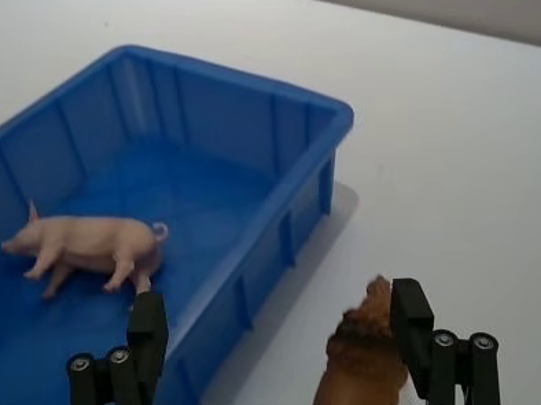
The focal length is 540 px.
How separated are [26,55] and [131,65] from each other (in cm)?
19.9

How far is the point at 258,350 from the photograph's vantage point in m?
0.28

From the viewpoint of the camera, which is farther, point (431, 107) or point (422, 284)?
point (431, 107)

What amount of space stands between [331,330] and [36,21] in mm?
462

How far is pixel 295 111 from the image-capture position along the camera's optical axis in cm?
32.5

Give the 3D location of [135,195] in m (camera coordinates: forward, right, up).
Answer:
(0.363, -0.091, 0.005)

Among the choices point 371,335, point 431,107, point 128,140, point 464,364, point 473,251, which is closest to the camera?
point 464,364

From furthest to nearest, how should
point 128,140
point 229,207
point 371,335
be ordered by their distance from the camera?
point 128,140 → point 229,207 → point 371,335

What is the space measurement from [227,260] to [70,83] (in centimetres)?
18.0

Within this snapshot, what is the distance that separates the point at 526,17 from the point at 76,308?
44.4cm

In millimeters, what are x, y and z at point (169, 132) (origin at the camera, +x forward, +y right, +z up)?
(396, -75, 52)

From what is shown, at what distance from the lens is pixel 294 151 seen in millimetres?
347

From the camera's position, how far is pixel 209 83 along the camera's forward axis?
0.34m

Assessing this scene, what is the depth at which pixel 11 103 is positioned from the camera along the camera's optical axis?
0.45 m

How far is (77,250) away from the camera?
29.6 centimetres

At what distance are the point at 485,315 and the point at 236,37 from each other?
343 millimetres

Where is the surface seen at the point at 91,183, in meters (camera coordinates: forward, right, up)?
(0.371, -0.124, 0.013)

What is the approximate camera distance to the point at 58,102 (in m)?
0.33

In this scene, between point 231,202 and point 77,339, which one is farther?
point 231,202

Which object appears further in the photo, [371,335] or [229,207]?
[229,207]

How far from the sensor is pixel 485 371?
0.15 m

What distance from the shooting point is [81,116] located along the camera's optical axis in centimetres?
35.1

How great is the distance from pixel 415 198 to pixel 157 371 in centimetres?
24.1
